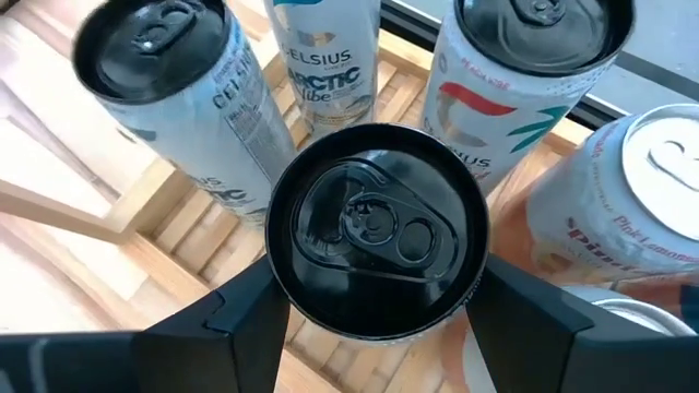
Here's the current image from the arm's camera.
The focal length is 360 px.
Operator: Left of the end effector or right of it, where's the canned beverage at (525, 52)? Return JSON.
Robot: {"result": "right"}
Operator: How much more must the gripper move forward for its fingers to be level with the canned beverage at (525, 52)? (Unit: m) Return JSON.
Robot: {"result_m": 0.024}
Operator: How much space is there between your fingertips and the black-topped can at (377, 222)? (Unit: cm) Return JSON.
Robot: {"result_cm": 2.3}
